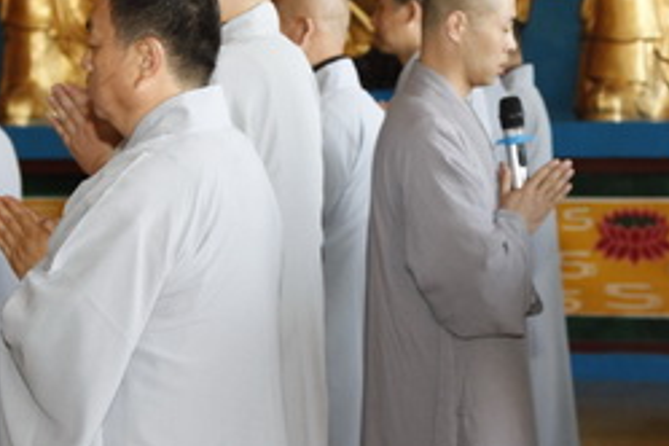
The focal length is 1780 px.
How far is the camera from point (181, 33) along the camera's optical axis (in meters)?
2.63

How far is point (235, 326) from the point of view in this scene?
2.61 m

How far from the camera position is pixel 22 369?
2.47 metres

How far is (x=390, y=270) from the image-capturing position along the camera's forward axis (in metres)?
3.40

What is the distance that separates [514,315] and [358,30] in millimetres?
4882

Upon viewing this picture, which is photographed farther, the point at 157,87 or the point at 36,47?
the point at 36,47

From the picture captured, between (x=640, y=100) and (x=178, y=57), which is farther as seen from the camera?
(x=640, y=100)

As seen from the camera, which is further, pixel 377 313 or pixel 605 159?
pixel 605 159

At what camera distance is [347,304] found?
4167 mm

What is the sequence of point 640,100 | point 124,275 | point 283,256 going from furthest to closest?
1. point 640,100
2. point 283,256
3. point 124,275

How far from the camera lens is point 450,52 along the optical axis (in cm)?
342

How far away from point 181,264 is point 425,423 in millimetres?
1001

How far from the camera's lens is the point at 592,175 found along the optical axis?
7.31 metres

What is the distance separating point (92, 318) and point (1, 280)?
2.27 metres

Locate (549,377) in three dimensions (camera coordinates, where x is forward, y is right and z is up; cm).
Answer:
(508, 61, -44)

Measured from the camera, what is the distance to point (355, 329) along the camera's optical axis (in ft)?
13.7

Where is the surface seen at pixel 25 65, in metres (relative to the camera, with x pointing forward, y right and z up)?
(8.61, -1.50, 0.76)

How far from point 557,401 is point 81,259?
288cm

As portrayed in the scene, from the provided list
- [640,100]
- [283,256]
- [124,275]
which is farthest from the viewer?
[640,100]

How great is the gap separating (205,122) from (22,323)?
0.41 m

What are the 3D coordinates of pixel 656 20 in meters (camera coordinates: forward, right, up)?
(7.79, 1.40, 0.88)

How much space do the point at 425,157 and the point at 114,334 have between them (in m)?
1.06

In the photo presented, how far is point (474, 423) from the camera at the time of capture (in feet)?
11.0
